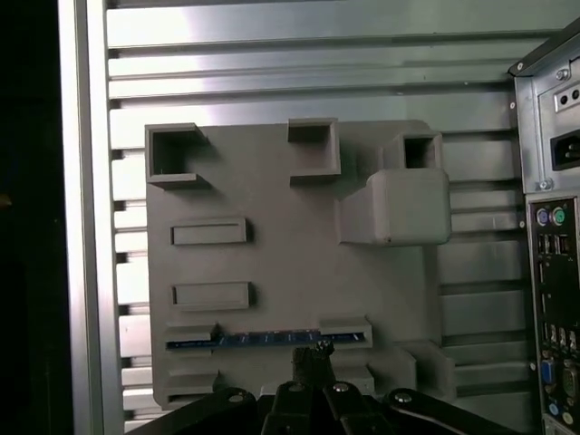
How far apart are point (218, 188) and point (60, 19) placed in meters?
0.184

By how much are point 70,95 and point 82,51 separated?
0.122 feet

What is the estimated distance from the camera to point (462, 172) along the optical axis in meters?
0.283

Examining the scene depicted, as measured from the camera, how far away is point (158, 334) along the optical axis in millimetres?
267

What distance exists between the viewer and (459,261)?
11.02 inches

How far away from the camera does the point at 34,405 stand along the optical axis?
1.019 m

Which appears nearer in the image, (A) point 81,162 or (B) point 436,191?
(B) point 436,191

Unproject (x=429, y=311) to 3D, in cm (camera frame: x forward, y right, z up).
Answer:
(27.2, 10.7, -6.8)

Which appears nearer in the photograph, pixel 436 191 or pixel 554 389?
pixel 436 191

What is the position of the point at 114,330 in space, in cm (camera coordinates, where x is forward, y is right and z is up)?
(27.3, -13.3, -8.2)

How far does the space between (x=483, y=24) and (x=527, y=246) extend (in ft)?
0.592

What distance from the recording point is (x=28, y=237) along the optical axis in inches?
40.78

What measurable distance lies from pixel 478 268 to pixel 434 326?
5.8cm

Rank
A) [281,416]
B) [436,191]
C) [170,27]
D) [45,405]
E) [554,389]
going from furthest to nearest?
1. [45,405]
2. [170,27]
3. [554,389]
4. [436,191]
5. [281,416]

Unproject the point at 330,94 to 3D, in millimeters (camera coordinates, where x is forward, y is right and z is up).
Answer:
(282, 33, 100)

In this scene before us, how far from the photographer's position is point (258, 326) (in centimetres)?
26.8

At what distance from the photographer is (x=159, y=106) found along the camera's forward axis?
0.917 feet

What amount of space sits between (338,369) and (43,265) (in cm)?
107.5

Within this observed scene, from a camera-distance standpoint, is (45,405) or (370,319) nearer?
(370,319)

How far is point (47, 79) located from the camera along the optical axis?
1054mm

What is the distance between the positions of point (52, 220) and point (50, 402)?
20.65 inches

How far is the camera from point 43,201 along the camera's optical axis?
104.1cm

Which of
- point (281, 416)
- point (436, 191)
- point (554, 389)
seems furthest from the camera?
point (554, 389)
